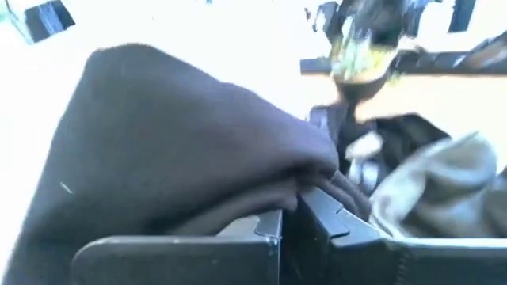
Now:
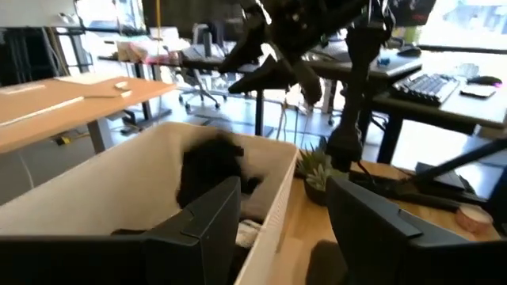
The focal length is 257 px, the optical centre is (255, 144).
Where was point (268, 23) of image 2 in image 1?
out of view
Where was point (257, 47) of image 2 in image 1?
moved
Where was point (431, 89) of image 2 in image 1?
out of view
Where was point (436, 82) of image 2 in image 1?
out of view
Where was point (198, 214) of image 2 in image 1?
on the gripper
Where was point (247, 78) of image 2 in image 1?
moved
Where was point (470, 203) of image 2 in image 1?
out of view
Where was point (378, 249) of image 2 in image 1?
on the gripper
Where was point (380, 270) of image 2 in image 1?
on the gripper
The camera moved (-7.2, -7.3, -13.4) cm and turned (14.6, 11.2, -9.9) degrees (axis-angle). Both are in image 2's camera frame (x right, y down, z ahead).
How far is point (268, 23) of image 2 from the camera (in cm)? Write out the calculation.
Match in image 1: out of view, so can't triangulate
Estimated depth: about 34.3 cm
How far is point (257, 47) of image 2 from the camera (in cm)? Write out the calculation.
Match in image 1: it moved, so can't triangulate
Estimated depth: about 36.0 cm
